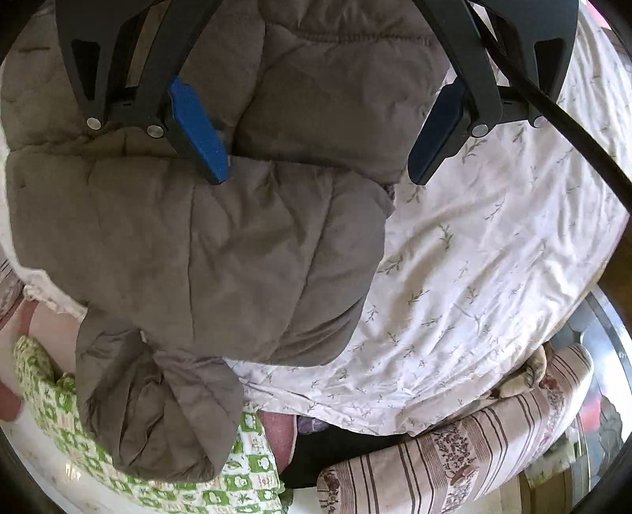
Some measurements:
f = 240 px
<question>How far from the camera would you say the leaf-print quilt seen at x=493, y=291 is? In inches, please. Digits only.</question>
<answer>8.8</answer>
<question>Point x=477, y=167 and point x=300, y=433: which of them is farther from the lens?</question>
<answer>point x=300, y=433</answer>
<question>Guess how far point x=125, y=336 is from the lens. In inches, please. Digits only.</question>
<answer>9.9</answer>
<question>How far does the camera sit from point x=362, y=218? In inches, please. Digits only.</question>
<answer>5.3</answer>
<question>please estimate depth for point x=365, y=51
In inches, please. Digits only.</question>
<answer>3.4</answer>
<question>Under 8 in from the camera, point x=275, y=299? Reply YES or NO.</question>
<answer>YES</answer>
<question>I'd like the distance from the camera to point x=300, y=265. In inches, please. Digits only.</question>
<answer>5.4</answer>
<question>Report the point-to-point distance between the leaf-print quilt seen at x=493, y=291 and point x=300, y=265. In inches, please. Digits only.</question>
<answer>9.2</answer>
